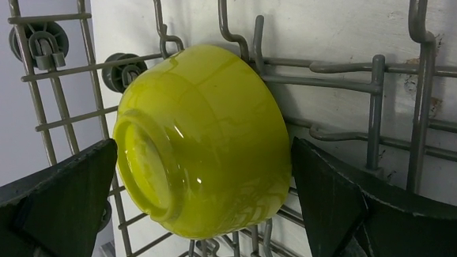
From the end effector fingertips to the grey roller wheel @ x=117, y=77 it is 9.8 cm.
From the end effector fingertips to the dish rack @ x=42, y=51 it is 10.7 cm.
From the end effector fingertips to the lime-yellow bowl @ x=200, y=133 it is 3.1 cm.
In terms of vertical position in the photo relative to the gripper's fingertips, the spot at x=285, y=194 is further down.
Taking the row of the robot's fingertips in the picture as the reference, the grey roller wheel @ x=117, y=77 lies above it.
